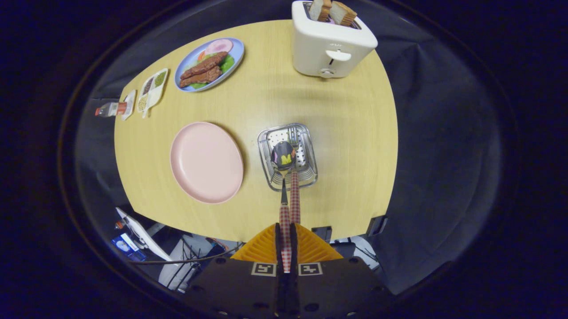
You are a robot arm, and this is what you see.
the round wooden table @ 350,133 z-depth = 29 cm
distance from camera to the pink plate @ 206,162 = 30 cm
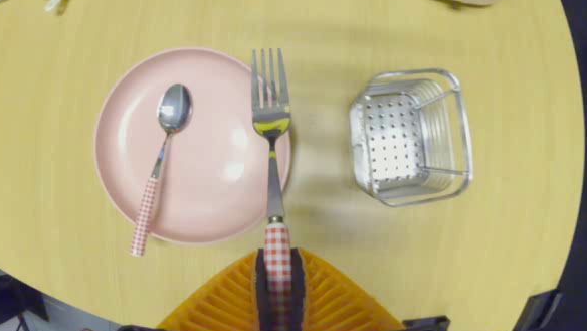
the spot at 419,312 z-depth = 31 cm
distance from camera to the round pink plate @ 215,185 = 31 cm
